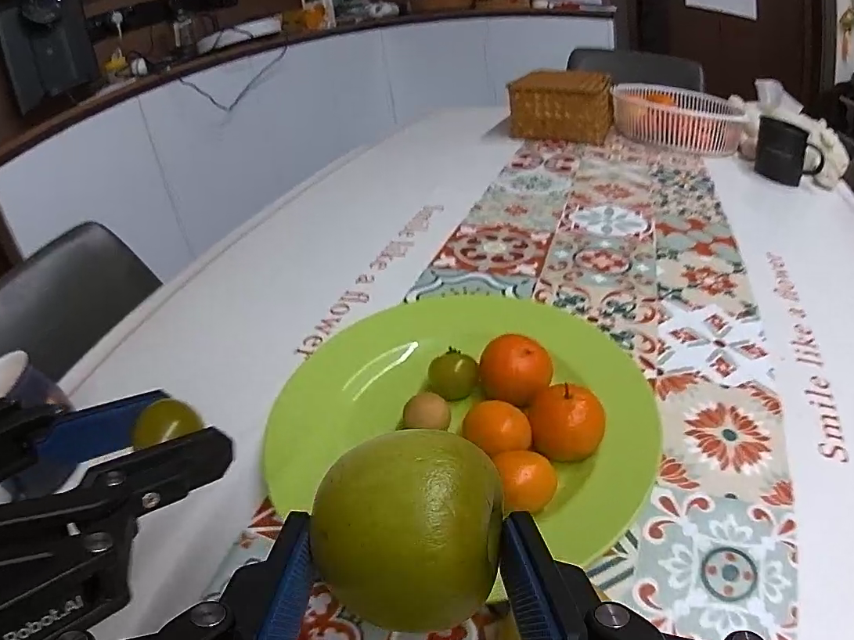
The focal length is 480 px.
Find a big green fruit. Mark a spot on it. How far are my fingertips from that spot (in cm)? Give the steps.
Where the fingertips would meet: pixel (412, 526), depth: about 12.9 cm
Big green fruit: pixel (408, 532), depth: about 8.7 cm
Ahead = object depth - fingertip depth = 8.7 - 12.9 = -4.2 cm
Right of the fingertips: about -0.1 cm
Down from the fingertips: about -1.1 cm
Straight-line distance = sqrt(ahead^2 + right^2 + down^2) = sqrt((-4.2)^2 + (-0.1)^2 + (-1.1)^2) = 4.3 cm
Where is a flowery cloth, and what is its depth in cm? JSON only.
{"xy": [727, 563], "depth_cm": 18.8}
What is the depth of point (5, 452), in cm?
12.9
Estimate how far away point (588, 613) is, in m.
0.075
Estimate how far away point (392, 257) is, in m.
0.443
